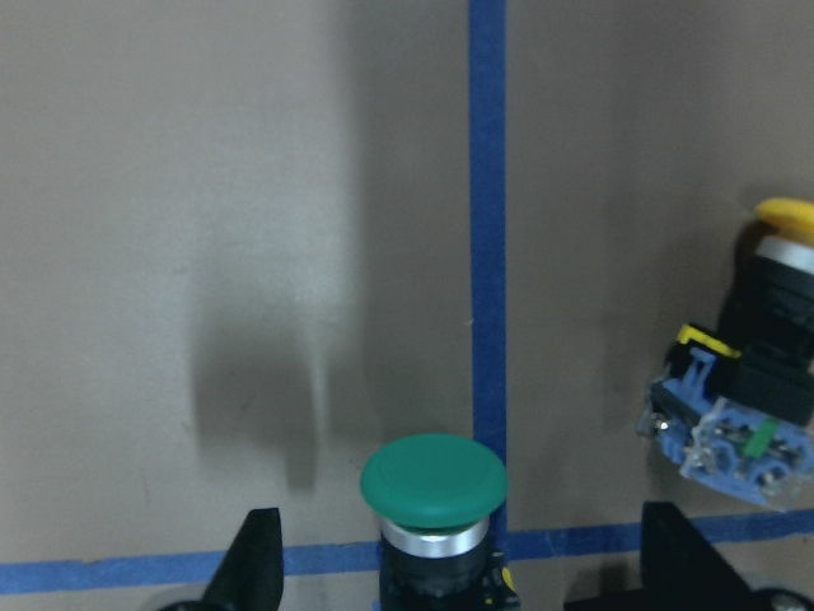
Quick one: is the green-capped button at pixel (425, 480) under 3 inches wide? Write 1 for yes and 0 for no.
1
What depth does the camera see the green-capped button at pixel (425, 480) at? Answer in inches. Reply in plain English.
5.8 inches, roughly.
